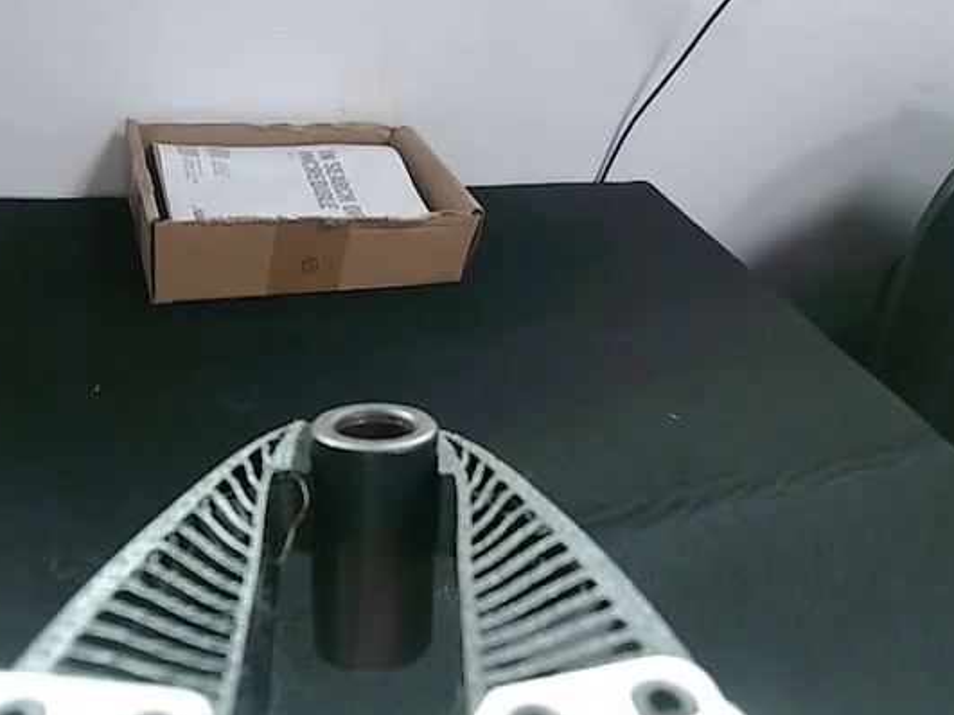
**Of the cardboard box at (212, 259) and the dark grey cylindrical metal sleeve at (372, 451), which one is farther from the camera? Reply in plain English.**
The cardboard box is more distant.

**will need to grip the dark grey cylindrical metal sleeve at (372, 451), how wide is it
Give it in centimeters. Reply in plain English.**
Best guess: 1.8cm.

**What does the dark grey cylindrical metal sleeve at (372, 451) measure lengthwise? Give it in centimeters. Reply in plain English.**
It measures roughly 4.2cm.

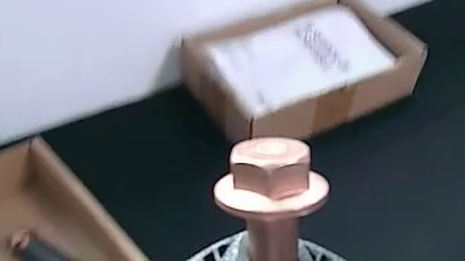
**Of the copper bolt at (271, 189) and the cardboard box at (303, 119), which one is farther from the camera? Reply in plain English.**
The cardboard box is more distant.

**will need to grip the cardboard box at (303, 119), how wide is it
Give it in centimeters. Reply in plain English.**
Best guess: 11.1cm.

**What does the cardboard box at (303, 119) measure lengthwise? Give it in centimeters. Reply in plain English.**
It measures roughly 18.0cm.

